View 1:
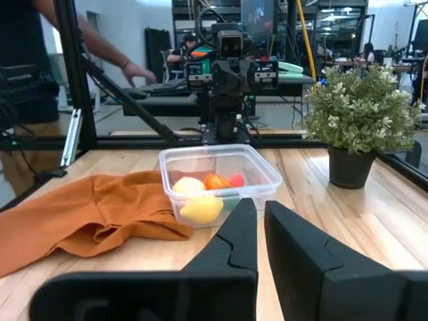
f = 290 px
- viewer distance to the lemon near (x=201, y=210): 0.393 metres.
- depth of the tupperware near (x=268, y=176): 0.442 metres.
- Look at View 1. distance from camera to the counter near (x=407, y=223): 0.418 metres.
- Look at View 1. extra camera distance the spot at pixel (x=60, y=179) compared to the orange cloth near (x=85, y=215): 0.150 metres.
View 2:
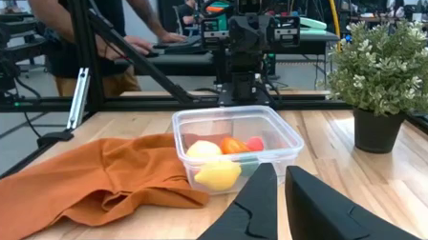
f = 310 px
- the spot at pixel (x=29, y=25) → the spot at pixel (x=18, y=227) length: 0.676 metres.
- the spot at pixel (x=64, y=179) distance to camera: 0.455 metres.
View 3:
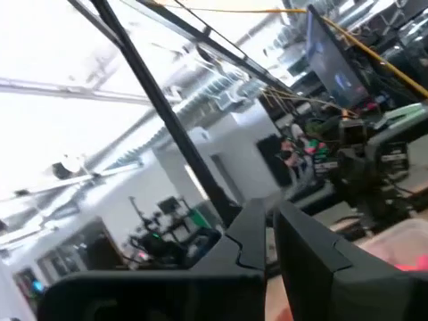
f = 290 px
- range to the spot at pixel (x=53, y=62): 3.308 metres.
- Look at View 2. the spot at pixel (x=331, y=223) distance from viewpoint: 0.063 metres.
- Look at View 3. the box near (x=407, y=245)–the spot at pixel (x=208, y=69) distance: 4.814 metres.
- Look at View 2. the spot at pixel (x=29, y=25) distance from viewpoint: 0.869 metres.
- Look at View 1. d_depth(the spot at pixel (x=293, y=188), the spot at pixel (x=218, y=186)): 0.080 metres.
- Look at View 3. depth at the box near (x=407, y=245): 0.469 metres.
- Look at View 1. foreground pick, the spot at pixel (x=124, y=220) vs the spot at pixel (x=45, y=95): The spot at pixel (x=124, y=220).
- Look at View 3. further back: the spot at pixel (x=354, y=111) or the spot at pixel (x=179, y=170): The spot at pixel (x=179, y=170).
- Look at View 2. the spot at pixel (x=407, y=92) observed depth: 0.407 metres.
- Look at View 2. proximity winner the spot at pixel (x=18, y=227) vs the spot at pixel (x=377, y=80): The spot at pixel (x=18, y=227).
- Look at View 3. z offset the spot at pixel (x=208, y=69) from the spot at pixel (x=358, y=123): 4.391 metres.
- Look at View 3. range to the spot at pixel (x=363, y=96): 0.956 metres.
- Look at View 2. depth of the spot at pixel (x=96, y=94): 0.759 metres.
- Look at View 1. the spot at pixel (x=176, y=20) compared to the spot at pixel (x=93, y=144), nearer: The spot at pixel (x=93, y=144).
